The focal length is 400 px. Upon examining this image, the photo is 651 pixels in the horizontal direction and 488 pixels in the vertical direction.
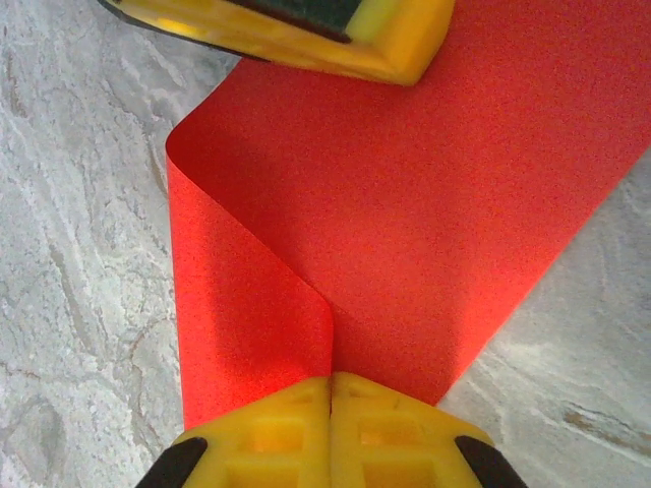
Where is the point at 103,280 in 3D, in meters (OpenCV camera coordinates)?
(-0.077, 0.012, 0.135)

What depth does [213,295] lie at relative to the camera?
0.113m

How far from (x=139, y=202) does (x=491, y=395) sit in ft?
0.383

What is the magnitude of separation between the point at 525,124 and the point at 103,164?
0.134 meters

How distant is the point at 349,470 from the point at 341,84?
85mm

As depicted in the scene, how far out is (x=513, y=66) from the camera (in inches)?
3.25

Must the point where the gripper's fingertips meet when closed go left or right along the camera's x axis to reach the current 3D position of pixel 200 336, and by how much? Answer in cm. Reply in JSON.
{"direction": "left", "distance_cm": 3.7}

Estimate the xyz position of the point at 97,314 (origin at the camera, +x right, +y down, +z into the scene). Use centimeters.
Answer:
(-7.9, 2.4, 13.5)

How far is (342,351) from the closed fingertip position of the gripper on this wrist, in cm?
1.0

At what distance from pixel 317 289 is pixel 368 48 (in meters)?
0.057

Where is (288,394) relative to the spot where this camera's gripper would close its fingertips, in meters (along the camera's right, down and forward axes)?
(-0.009, -0.005, -0.014)

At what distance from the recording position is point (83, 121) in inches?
5.75

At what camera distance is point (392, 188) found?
0.092 m

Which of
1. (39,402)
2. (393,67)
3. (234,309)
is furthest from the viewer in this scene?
(39,402)

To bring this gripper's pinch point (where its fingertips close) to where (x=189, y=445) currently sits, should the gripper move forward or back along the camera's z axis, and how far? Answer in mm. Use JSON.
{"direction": "back", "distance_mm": 31}

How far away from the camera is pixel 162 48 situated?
0.131m

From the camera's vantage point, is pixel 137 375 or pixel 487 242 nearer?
pixel 487 242

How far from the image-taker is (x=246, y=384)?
106 millimetres

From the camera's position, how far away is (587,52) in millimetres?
77

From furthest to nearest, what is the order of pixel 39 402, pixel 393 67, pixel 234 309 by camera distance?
pixel 39 402 → pixel 234 309 → pixel 393 67

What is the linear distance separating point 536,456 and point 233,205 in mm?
94

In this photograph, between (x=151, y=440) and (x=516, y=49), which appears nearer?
(x=516, y=49)

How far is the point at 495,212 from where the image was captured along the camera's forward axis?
8.3 cm

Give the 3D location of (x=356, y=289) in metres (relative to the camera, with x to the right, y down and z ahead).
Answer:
(0.007, 0.011, 0.095)

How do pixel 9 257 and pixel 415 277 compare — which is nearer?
pixel 415 277

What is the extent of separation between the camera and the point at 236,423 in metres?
0.069

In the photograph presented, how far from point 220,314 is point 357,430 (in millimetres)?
58
